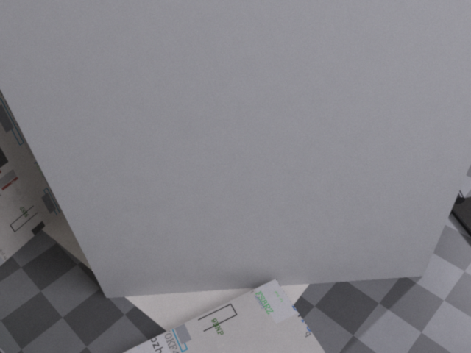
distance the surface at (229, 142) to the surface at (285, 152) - 4.2 centimeters
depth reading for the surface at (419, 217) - 38.2 centimeters
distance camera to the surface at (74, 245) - 50.2 centimeters
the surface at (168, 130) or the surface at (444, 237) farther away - The surface at (444, 237)
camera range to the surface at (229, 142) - 31.5 centimeters
